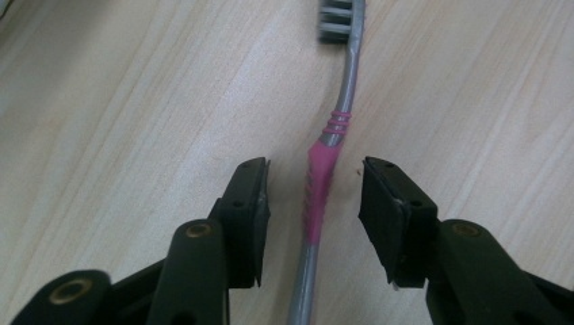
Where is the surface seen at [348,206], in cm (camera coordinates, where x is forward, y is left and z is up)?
(12.4, -2.6, -1.8)

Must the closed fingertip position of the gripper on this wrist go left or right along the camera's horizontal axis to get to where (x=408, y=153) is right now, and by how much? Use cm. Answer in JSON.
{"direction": "right", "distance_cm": 4.2}

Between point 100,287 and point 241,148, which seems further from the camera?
point 241,148

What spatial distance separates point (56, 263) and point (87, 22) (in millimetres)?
98

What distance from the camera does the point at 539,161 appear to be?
12.8cm

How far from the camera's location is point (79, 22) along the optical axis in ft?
0.387

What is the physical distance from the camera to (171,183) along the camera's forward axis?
12.0cm

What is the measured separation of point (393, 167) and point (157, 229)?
0.094m

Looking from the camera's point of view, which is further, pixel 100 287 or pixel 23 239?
pixel 23 239

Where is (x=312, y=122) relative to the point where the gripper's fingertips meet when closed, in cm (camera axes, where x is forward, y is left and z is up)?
(1.0, -0.1, 2.4)

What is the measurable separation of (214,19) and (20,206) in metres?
0.108

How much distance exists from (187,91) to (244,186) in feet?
0.199

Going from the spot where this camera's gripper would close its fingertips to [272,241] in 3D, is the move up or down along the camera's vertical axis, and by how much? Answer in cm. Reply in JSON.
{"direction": "down", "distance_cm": 2.5}

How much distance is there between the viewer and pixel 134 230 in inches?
4.69

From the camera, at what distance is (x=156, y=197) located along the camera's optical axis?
0.393ft

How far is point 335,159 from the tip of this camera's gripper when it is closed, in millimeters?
13

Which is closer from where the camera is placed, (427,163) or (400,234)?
(400,234)

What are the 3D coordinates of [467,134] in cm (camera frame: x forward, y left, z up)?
(12.6, -7.8, 1.2)

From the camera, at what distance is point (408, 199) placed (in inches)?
2.86

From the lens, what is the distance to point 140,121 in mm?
119

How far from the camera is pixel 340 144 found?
0.383 ft

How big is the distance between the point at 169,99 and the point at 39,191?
6.4cm

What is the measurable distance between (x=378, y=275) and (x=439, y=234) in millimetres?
65

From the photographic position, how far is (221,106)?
0.121 meters

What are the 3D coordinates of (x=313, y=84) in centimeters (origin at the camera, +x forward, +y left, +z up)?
(12.3, -1.1, 3.3)
